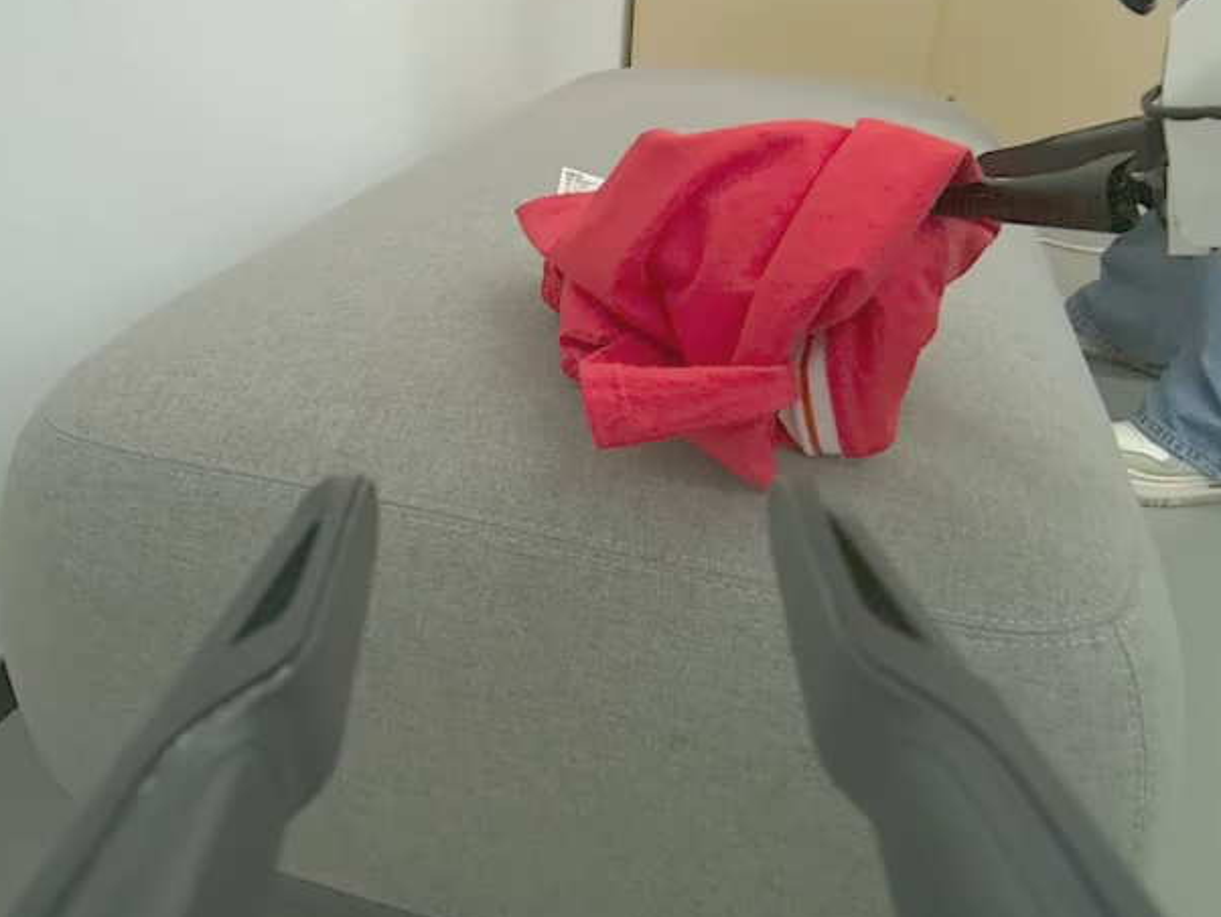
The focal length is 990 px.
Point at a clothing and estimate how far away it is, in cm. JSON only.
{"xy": [755, 274], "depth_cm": 40.7}
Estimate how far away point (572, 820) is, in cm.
45.4
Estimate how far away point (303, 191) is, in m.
1.06
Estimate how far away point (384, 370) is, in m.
0.51
